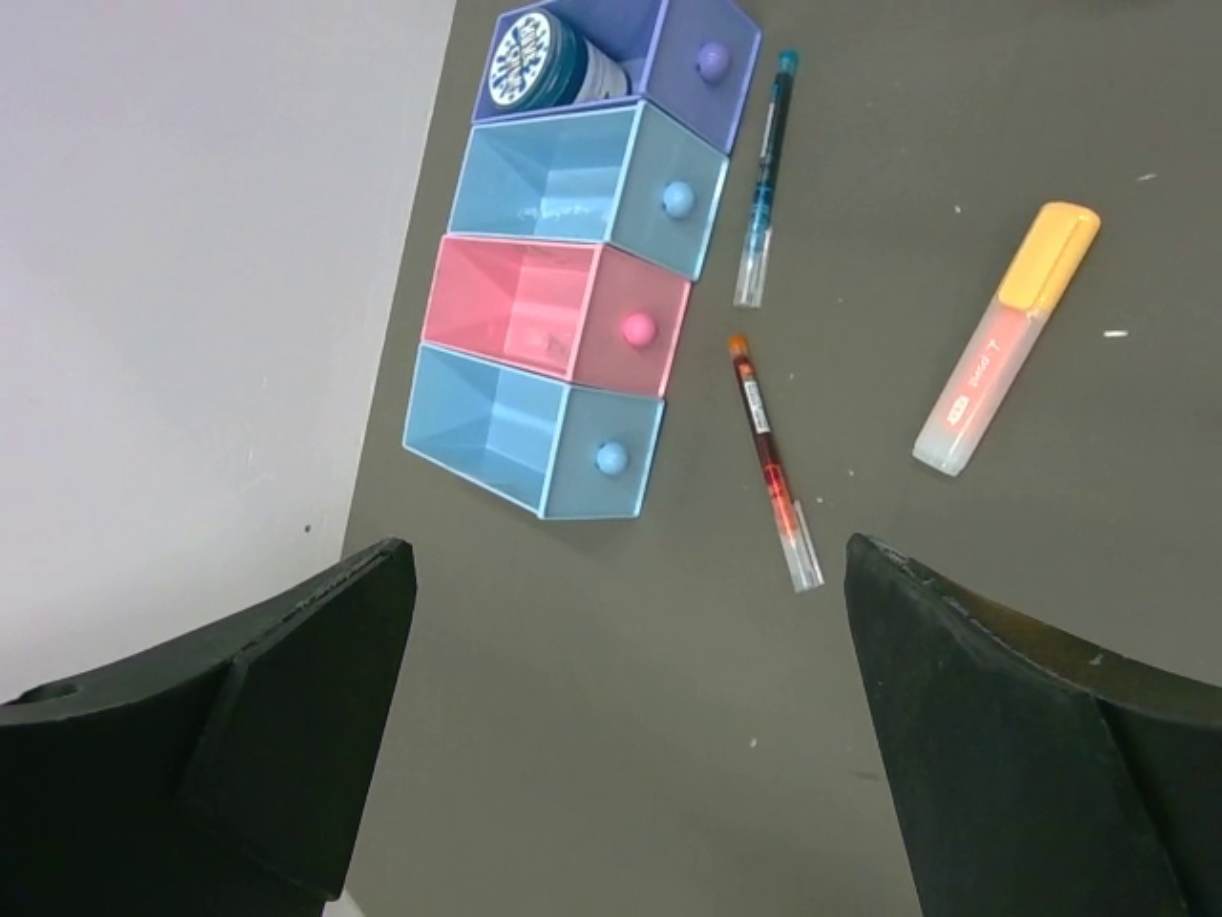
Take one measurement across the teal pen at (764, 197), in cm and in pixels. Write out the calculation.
True span ≈ 14.1 cm
Endpoints: (747, 305), (789, 51)
Span in the image = √((789 - 747)² + (305 - 51)²) = 257 px
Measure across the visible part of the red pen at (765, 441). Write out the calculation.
True span ≈ 14.1 cm
Endpoints: (734, 337), (810, 590)
Span in the image = √((810 - 734)² + (590 - 337)²) = 264 px
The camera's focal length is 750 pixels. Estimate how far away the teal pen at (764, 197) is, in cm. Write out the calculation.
Depth = focal length × true span / span in the image = 750 × 14.1 / 257 = 41.1 cm
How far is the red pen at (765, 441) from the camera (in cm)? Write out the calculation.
Depth = focal length × true span / span in the image = 750 × 14.1 / 264 = 40.1 cm
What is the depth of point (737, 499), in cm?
40.5
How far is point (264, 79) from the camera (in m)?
0.581
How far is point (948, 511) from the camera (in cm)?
32.8
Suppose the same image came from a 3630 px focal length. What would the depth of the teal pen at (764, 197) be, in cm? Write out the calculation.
Depth = focal length × true span / span in the image = 3630 × 14.1 / 257 = 199.2 cm
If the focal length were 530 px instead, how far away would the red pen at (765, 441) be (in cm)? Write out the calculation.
Depth = focal length × true span / span in the image = 530 × 14.1 / 264 = 28.3 cm
